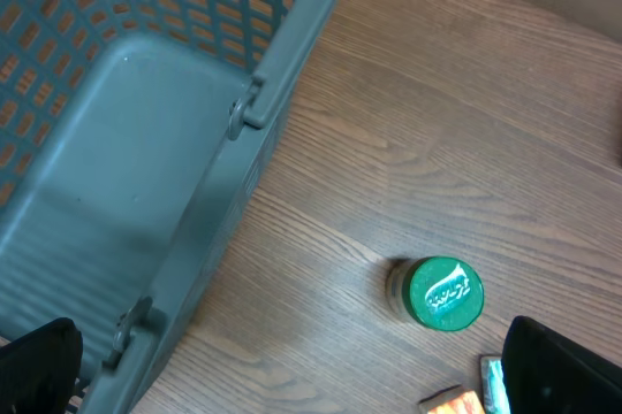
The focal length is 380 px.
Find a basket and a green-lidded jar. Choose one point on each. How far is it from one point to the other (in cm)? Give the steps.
Basket: pixel (100, 107), depth ≈ 44.1 cm
Green-lidded jar: pixel (433, 283), depth ≈ 32.6 cm
Difference across the image ≈ 39.3 cm
Depth difference = 44.1 - 32.6 = 11.5 cm
Straight-line distance = √(difference across the image² + depth difference²) = √(39.3² + 11.5²) = 40.9 cm
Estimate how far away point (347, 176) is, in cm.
43.3
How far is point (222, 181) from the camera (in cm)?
15.4
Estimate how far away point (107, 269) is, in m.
0.41
